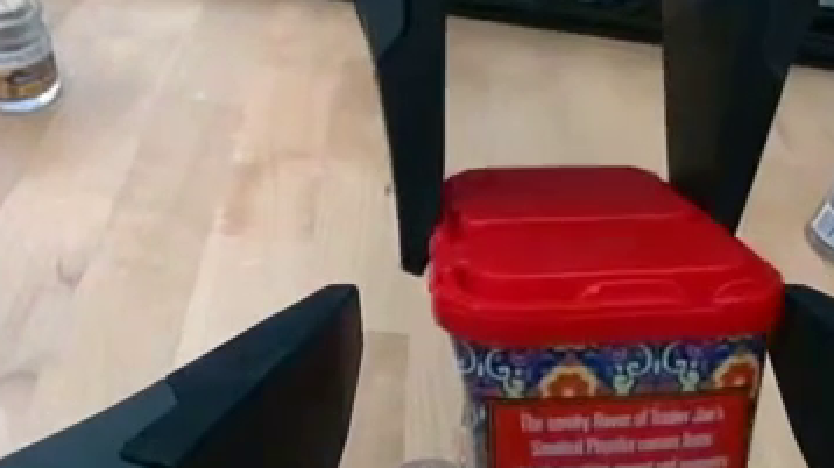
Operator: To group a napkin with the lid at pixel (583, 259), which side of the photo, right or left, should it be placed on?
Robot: right
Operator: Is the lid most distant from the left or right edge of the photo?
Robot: left
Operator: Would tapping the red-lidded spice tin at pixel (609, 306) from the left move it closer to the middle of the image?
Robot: no
